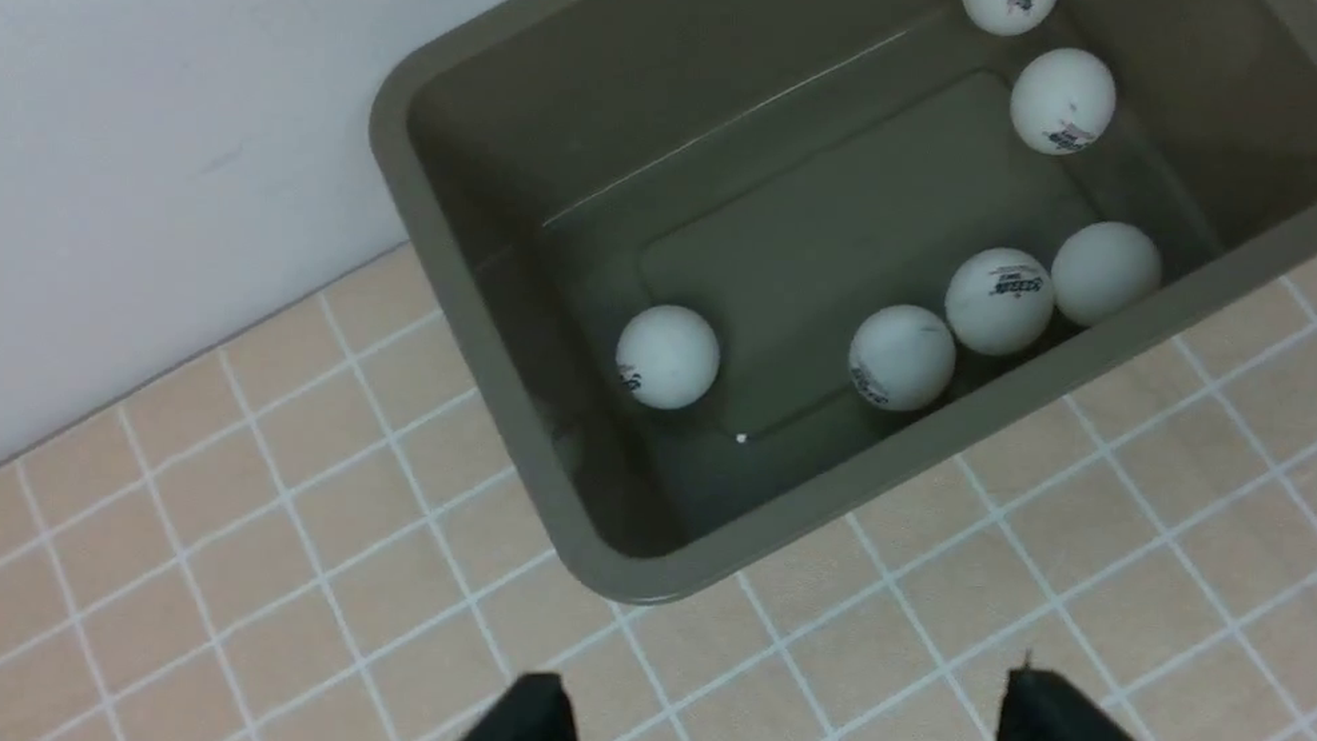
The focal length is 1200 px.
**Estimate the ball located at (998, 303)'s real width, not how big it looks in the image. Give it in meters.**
0.040 m.

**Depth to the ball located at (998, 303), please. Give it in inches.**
17.4 in.

